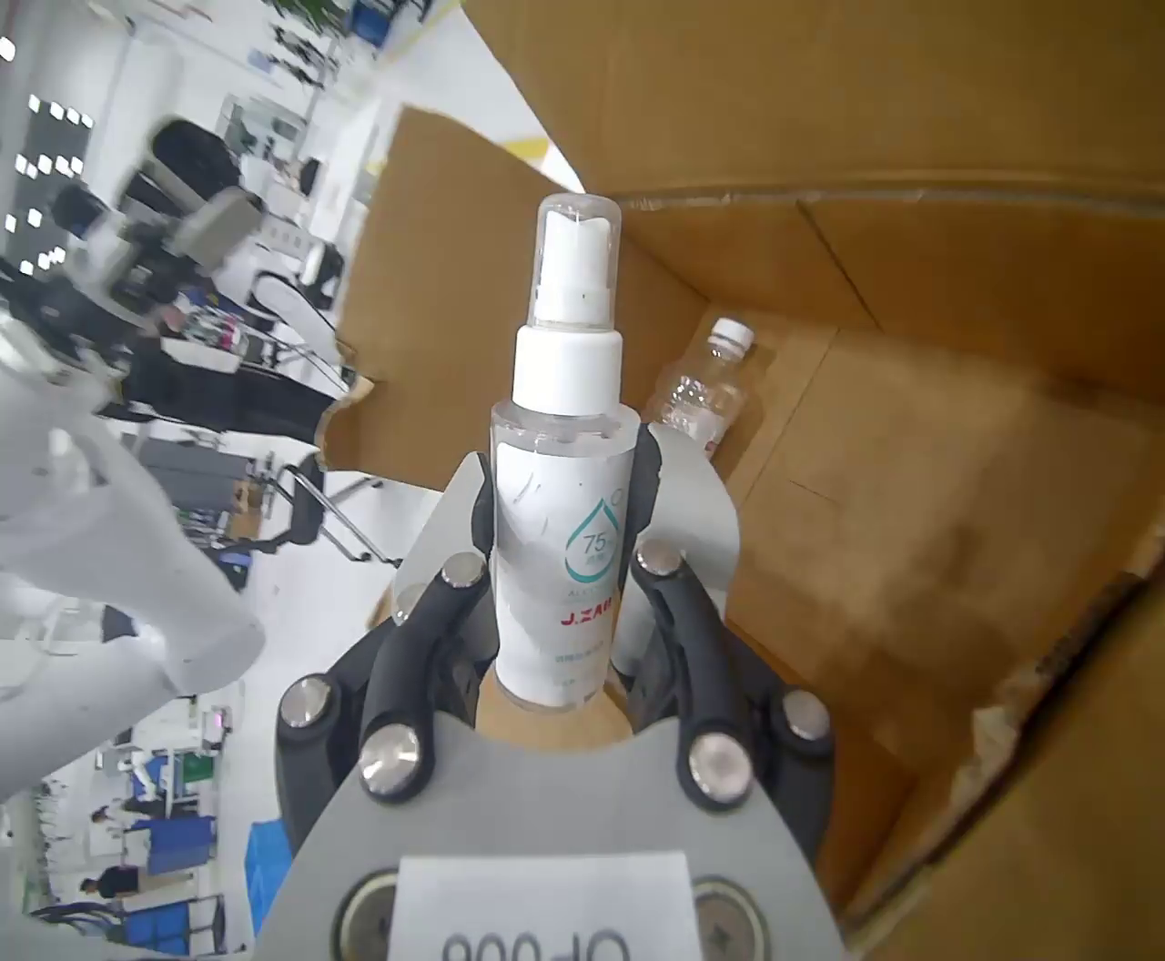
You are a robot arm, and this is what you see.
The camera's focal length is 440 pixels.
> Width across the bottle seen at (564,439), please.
Around 1.4in.
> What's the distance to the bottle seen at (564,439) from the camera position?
Around 4.1in.
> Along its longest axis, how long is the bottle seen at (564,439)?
Around 5.5in.
